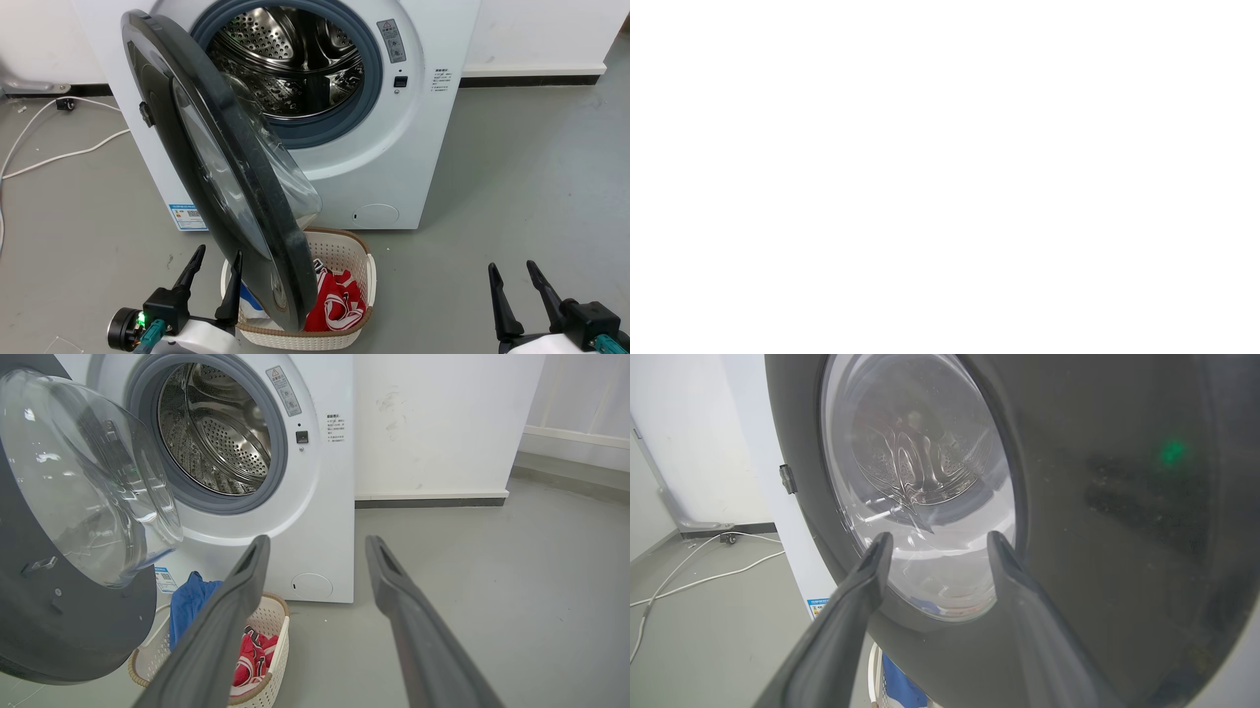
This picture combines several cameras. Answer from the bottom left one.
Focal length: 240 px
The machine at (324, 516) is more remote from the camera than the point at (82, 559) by 29 centimeters.
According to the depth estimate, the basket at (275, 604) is 57 centimeters from the camera.
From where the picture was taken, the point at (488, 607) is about 66 centimeters away.
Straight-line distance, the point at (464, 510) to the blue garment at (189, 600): 112 centimeters.
